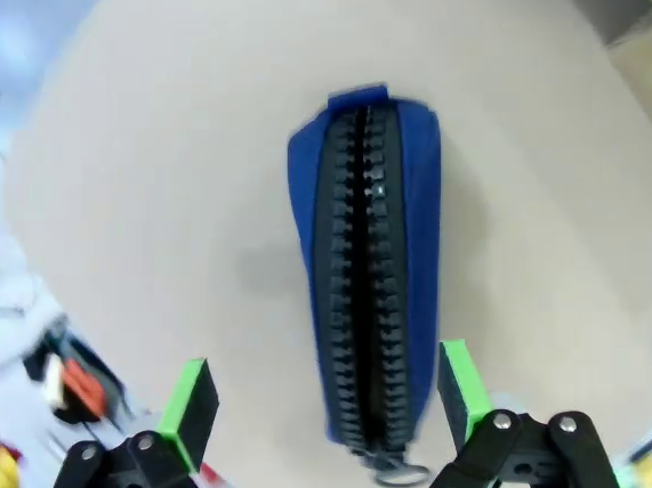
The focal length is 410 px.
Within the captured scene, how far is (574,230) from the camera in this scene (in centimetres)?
25.4

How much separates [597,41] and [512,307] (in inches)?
7.97

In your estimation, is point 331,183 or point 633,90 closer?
point 331,183

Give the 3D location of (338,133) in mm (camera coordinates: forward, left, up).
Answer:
(190, -6, 52)

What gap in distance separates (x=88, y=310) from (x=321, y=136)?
0.289m

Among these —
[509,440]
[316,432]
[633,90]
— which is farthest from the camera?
[316,432]

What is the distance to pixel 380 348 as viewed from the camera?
18.2 centimetres

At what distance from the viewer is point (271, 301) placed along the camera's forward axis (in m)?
0.304

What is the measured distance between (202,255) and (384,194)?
0.591 ft

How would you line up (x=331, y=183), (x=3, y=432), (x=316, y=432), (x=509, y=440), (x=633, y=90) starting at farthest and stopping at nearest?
(x=3, y=432) → (x=316, y=432) → (x=633, y=90) → (x=331, y=183) → (x=509, y=440)

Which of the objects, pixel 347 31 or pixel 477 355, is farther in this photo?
pixel 477 355

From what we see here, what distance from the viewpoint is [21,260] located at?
147.4 cm

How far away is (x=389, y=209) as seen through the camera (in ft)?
0.572

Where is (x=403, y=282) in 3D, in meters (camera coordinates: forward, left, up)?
(0.177, -0.034, -0.017)

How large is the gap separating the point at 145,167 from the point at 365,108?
0.625ft

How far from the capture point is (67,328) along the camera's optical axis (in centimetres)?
135.9

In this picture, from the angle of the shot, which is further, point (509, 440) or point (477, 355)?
point (477, 355)

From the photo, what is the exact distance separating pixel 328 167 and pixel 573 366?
0.822ft

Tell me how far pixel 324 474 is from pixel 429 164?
28.7cm

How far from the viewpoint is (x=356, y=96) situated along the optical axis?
19.2 cm

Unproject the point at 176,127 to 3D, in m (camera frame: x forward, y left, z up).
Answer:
(0.285, 0.111, 0.087)

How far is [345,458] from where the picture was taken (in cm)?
32.8

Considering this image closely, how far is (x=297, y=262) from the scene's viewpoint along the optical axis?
0.961 feet
